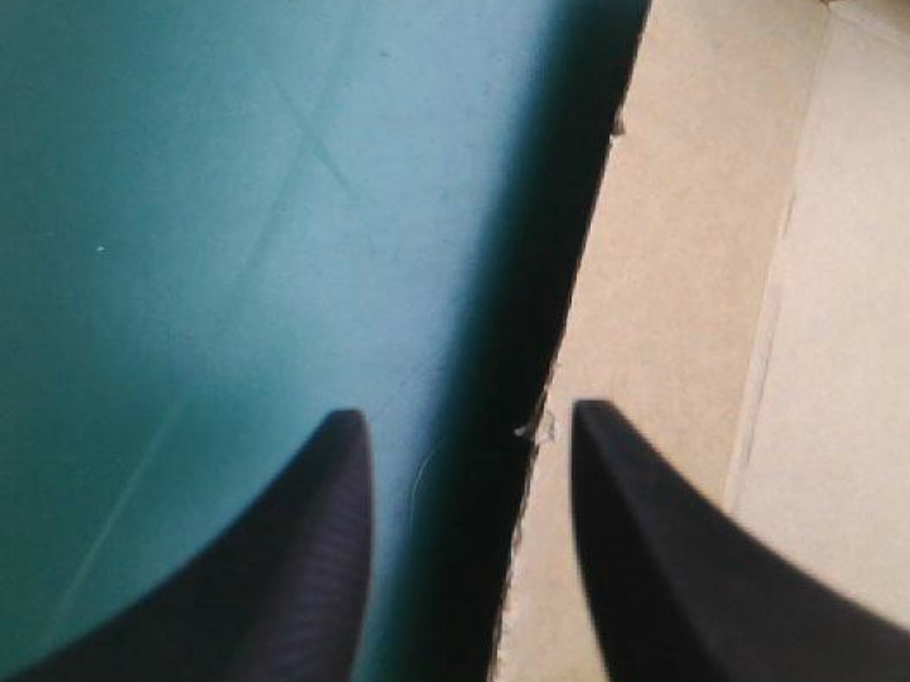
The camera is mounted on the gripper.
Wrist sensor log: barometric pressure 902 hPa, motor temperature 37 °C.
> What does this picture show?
A close-up from a gripper's camera shows a scuffed teal surface on the left, brown cardboard on the right, and two dark gripper fingers at the bottom.
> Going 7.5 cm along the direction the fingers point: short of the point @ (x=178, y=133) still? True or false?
true
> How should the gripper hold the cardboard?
Gently, so it doesn't bend or crush.
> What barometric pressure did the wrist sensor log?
The barometric pressure was 902 hPa.
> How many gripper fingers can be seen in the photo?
Two gripper fingers can be seen.
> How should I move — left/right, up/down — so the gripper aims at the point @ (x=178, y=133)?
left: 7.6 cm, up: 1.9 cm
